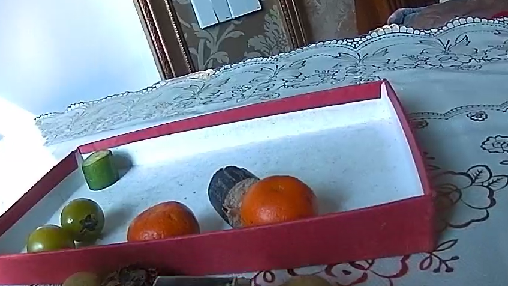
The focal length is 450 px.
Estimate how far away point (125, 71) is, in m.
1.007
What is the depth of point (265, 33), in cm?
106.5
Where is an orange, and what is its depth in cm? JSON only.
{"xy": [279, 197], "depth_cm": 23.7}
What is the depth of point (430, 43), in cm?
51.7
